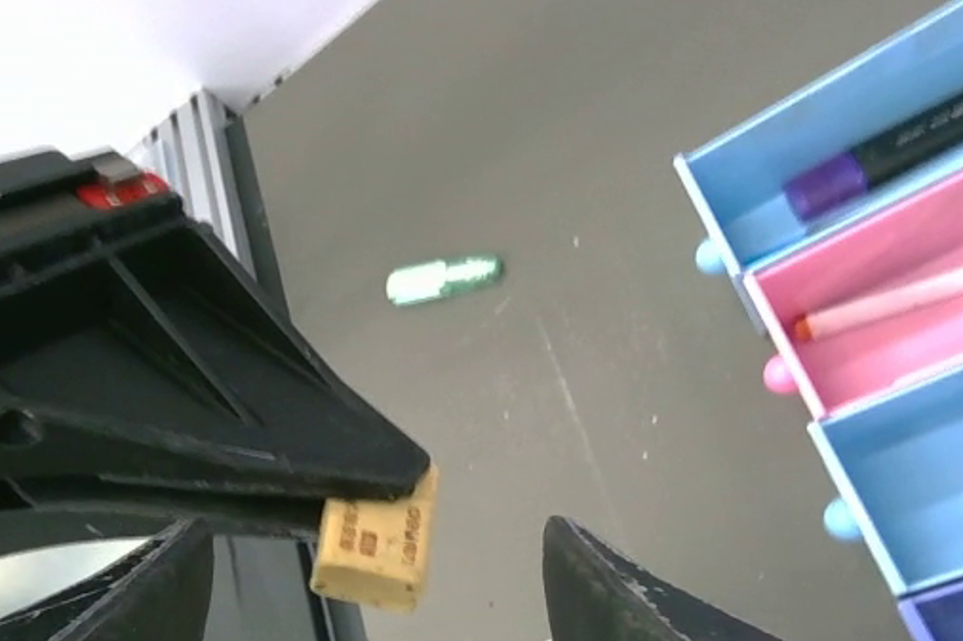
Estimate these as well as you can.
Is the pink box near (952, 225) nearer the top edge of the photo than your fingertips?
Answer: Yes.
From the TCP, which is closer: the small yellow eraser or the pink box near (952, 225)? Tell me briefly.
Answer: The small yellow eraser.
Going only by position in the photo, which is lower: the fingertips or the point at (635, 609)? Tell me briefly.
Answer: In the photo, the point at (635, 609) appears lower than the fingertips.
